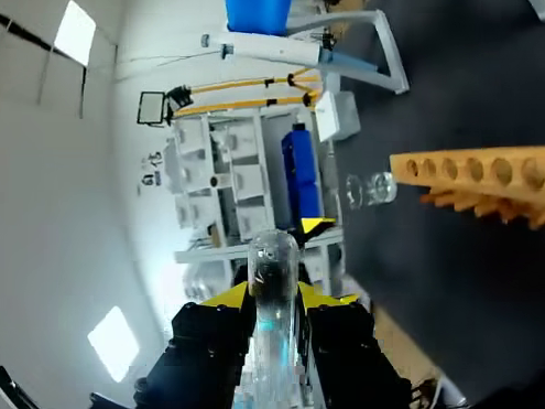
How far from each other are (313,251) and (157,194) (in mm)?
1704

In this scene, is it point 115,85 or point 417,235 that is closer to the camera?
point 417,235

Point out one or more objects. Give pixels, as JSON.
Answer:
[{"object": "rack", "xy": [496, 186]}, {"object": "tube", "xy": [275, 366]}]

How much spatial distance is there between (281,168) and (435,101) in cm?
215.4

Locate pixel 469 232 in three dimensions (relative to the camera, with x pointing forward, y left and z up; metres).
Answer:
(0.217, -0.253, -0.037)

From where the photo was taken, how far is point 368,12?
0.885 ft

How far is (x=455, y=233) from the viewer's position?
0.246m

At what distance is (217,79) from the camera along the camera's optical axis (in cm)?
216.1

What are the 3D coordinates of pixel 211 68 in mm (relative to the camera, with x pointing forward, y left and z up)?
(2137, 656, 1453)

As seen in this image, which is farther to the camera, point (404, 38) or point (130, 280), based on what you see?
point (130, 280)

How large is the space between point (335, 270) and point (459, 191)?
213.7cm

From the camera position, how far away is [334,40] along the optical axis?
2.016 m

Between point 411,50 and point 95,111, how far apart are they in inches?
106.40

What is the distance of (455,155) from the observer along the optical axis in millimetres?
151

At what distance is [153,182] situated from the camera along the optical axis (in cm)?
227.1

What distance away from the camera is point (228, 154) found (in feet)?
5.784

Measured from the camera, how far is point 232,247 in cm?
188.1

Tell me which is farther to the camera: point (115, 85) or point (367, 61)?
point (115, 85)
